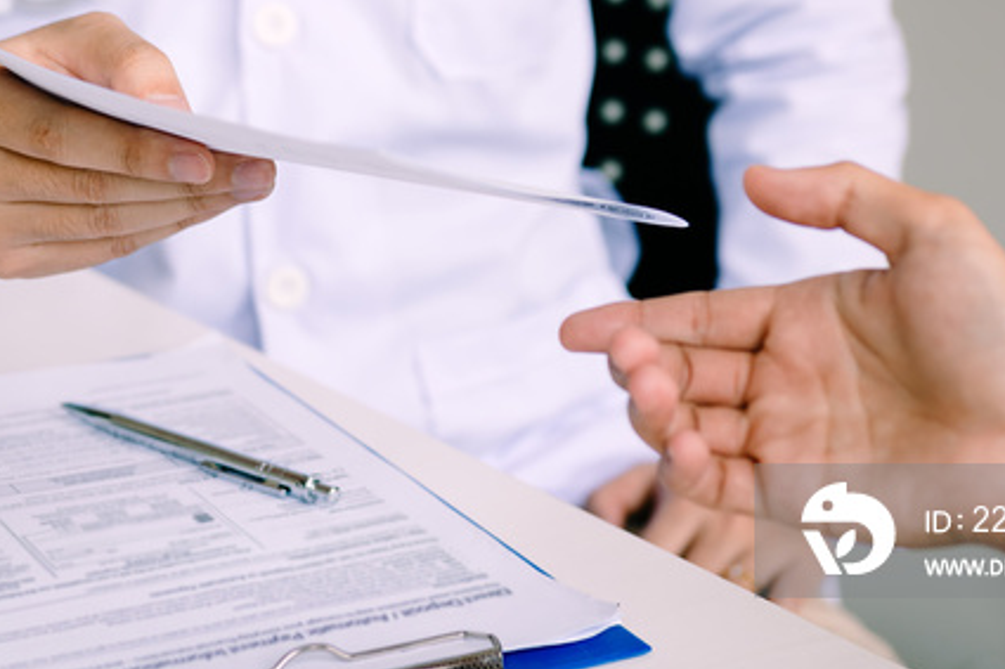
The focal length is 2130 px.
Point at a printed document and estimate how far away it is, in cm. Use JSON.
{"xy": [294, 145], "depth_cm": 64.2}
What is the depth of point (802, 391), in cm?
87.4
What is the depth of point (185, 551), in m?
0.704
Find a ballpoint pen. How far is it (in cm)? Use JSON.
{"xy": [209, 455], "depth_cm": 76.6}
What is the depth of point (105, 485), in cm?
75.1
